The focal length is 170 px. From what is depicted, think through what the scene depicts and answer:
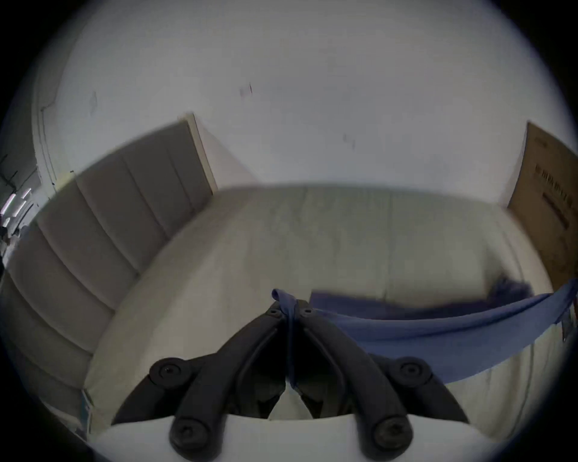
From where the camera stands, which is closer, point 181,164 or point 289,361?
point 289,361

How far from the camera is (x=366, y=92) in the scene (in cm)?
37.4

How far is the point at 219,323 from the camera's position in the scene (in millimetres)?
253

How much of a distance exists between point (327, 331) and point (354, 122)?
1.925 ft

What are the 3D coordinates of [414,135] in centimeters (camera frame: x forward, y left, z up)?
(41.2, -42.1, 32.2)

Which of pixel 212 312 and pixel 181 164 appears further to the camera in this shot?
pixel 181 164

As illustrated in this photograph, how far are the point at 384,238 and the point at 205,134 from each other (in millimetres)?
746

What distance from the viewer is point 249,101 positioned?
475 mm

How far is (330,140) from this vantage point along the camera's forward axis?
51.9 centimetres

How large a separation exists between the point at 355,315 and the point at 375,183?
484 millimetres

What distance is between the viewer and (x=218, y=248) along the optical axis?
40.0 centimetres

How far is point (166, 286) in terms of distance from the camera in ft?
1.067

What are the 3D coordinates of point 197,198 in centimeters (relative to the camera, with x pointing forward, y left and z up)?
(62.4, 37.3, 13.6)

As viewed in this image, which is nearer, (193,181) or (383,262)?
(383,262)

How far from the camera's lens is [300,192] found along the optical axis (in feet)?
1.804

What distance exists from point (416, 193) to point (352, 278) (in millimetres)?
427

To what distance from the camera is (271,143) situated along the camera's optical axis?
57.5cm

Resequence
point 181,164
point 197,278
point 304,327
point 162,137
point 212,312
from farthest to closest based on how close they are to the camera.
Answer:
point 181,164, point 162,137, point 197,278, point 212,312, point 304,327

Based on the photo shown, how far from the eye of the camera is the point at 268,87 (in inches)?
16.95

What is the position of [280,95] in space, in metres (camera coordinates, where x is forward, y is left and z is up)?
(0.447, 0.030, 0.447)

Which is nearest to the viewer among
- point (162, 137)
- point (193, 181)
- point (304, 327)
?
point (304, 327)

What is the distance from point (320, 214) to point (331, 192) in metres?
0.122

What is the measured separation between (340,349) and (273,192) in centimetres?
55.9
